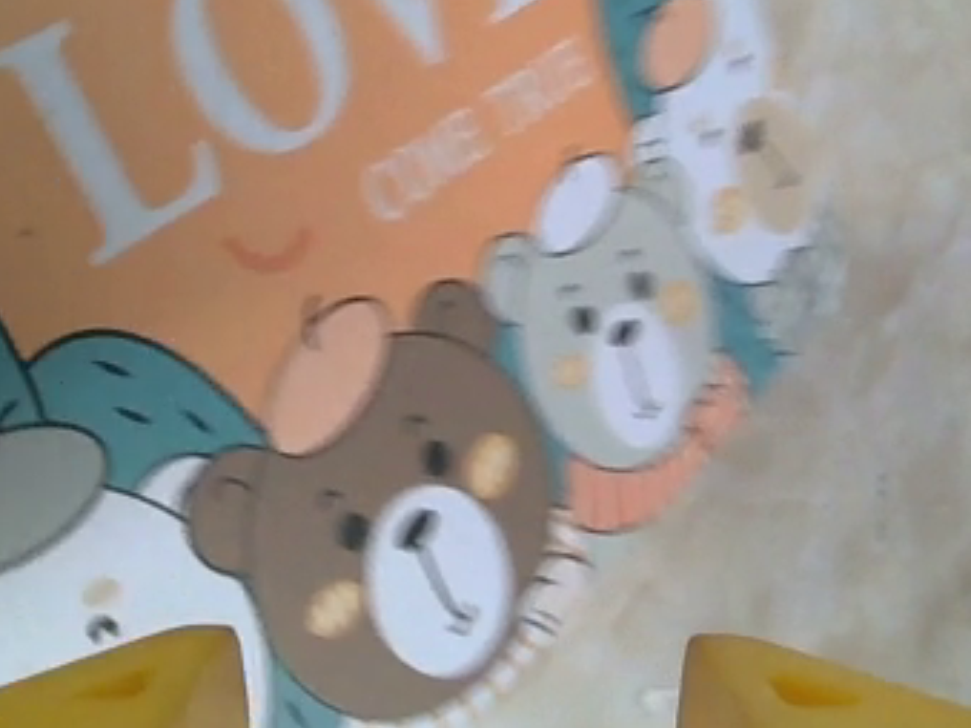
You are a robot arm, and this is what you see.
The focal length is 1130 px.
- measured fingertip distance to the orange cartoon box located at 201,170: 2.6 inches.
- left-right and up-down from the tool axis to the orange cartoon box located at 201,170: Left: 1.2 inches; up: 1.0 inches.
